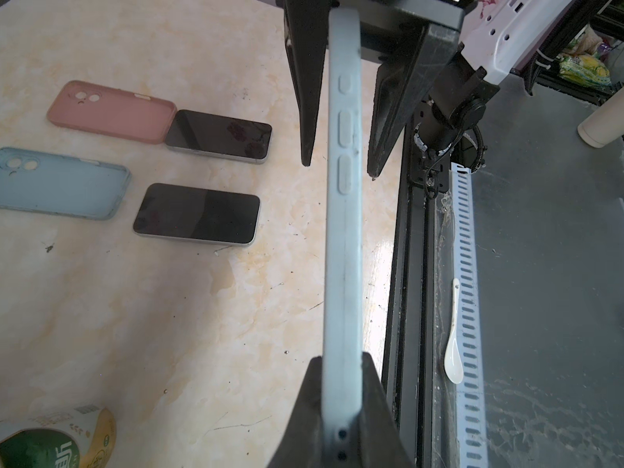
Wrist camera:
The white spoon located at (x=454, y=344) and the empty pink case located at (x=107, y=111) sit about 22.6 inches from each other.
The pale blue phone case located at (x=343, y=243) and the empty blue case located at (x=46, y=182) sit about 17.7 inches from each other.
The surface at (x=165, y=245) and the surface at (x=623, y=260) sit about 28.9 inches from each other.
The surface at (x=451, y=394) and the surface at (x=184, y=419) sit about 11.7 inches from each other.
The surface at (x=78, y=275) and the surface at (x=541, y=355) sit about 23.2 inches from each other.
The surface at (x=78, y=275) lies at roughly 12.8 inches from the camera.
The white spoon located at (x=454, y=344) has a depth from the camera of 12.8 inches.
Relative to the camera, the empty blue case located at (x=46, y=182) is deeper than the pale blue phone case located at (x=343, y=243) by 11.4 inches.
